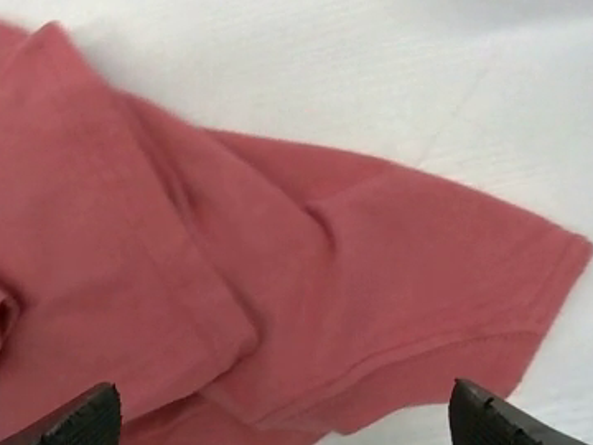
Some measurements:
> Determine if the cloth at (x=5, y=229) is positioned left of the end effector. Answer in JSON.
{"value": true}
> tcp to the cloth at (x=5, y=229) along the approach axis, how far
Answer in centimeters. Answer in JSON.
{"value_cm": 11.6}
